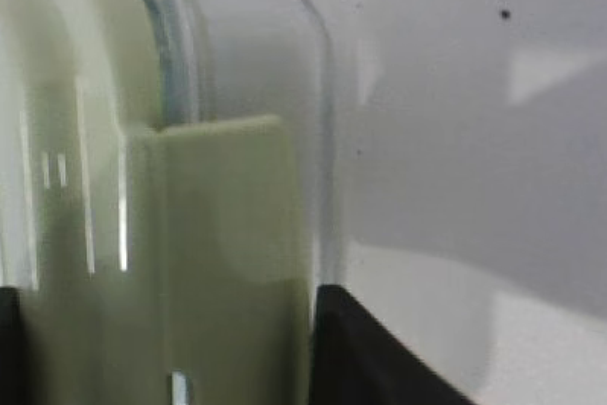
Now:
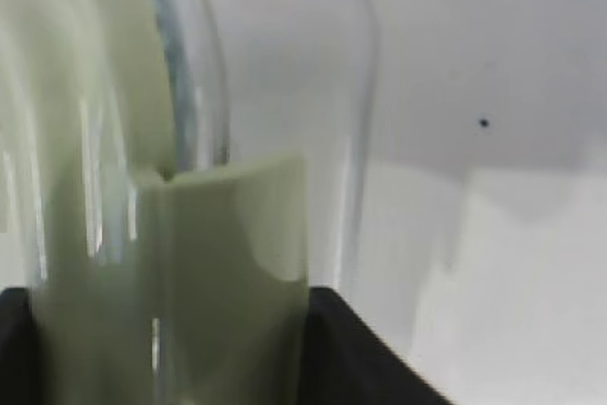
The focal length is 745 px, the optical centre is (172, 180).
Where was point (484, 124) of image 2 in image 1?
[505, 15]
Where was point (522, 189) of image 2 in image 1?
[526, 90]
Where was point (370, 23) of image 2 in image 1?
out of view
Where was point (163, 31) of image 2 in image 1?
moved
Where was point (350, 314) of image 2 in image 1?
on the gripper
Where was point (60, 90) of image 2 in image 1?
moved
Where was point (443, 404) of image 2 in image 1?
on the gripper
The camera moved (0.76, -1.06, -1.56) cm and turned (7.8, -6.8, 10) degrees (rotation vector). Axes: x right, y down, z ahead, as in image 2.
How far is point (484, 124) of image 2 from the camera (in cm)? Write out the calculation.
Same point in image 1: (505, 15)
Lens distortion: small
With the camera's turn undone = (505, 15) rotated by (-7.8, 6.8, -10) degrees = (580, 47)
Shift in x = 580 - 484 = 96 px
Pixels from centre = 580 - 172 = 408 px
Depth = (focal length × move right - pixels from centre × move ahead) / shift = (745 × 0.76 - 408 × (-1.56)) / 96 = (566.2 - (-636.48)) / 96 = 1202.68 / 96 = 12.5 cm
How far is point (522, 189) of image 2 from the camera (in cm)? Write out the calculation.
Same point in image 1: (526, 90)
Lens distortion: small
With the camera's turn undone = (526, 90) rotated by (-7.8, 6.8, -10) degrees = (622, 118)
Shift in x = 622 - 522 = 100 px
Pixels from centre = 622 - 172 = 450 px
Depth = (focal length × move right - pixels from centre × move ahead) / shift = (745 × 0.76 - 450 × (-1.56)) / 100 = (566.2 - (-702)) / 100 = 1268.2 / 100 = 12.7 cm
